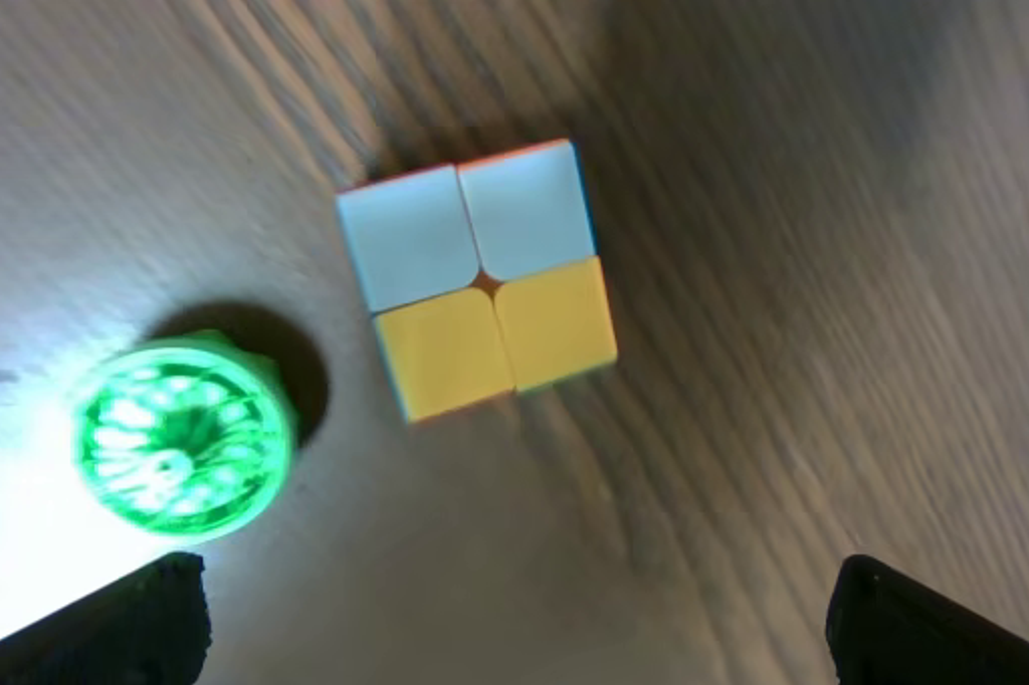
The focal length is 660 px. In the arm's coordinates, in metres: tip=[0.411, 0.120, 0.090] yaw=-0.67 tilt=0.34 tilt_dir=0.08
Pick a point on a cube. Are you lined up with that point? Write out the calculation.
Cube: pixel (439, 336)
Where the gripper would land: (417, 400)
Offset right in the picture: about -0.001 m
Offset up in the picture: about 0.029 m
Picture right, in the arm's axes = (cos(yaw), sin(yaw)) = (cos(-0.67), sin(-0.67)) = (0.784, -0.621)
Picture up, in the arm's axes = (-sin(yaw), cos(yaw)) = (0.621, 0.784)
Move = offset right * picture right + offset up * picture up = -0.001 * (0.784, -0.621) + 0.029 * (0.621, 0.784) = (0.017, 0.023) m
Goal = tip + move = (0.411, 0.120) + (0.017, 0.023) = (0.428, 0.143) m
Length of the move = sqrt(0.017^2 + 0.023^2) = 0.029 m
Lined up (within 0.02 m)? 0.029 >= 0.02, so no
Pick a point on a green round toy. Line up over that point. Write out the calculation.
Green round toy: pixel (185, 416)
Where the gripper would land: (417, 400)
Offset right in the picture: about -0.056 m
Offset up in the picture: about 0.007 m (measured parallel to the ground, though from here the point appears below the landing spot)
Picture right, in the arm's axes = (cos(yaw), sin(yaw)) = (cos(-0.67), sin(-0.67)) = (0.784, -0.621)
Picture up, in the arm's axes = (-sin(yaw), cos(yaw)) = (0.621, 0.784)
Move = offset right * picture right + offset up * picture up = -0.056 * (0.784, -0.621) + 0.007 * (0.621, 0.784) = (-0.040, 0.040) m
Goal = tip + move = (0.411, 0.120) + (-0.040, 0.040) = (0.371, 0.160) m
Length of the move = sqrt((-0.040)^2 + 0.040^2) = 0.057 m
Lined up before moving (within 0.02 m)? 0.057 >= 0.02, so no
